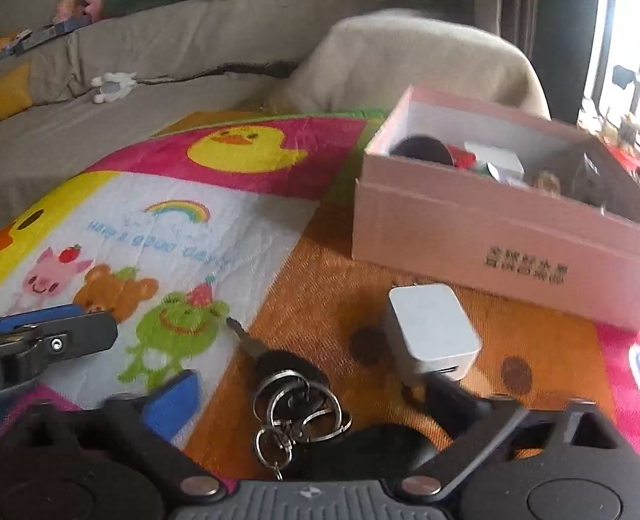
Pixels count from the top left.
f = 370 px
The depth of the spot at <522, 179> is 31.1 cm.
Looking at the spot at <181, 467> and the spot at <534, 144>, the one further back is the spot at <534, 144>.
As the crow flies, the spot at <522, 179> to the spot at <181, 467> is 35.3 cm.
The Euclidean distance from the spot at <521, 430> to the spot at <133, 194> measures 30.1 cm.
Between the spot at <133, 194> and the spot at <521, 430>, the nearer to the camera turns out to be the spot at <521, 430>.
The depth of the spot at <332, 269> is 21.5 cm.
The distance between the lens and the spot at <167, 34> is 94.9 cm.
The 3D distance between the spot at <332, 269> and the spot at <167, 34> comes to 113.0 cm.
